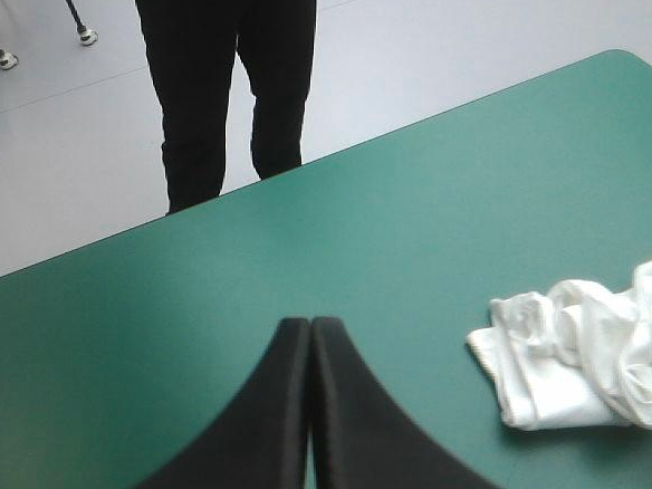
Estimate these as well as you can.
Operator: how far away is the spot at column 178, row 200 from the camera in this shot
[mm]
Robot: 1443
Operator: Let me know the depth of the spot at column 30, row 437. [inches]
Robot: 21.8
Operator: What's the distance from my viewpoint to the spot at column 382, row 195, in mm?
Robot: 713
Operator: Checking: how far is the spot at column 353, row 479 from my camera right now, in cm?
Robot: 6.5
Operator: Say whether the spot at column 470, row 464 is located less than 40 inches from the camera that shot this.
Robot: yes
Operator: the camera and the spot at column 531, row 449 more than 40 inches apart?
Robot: no
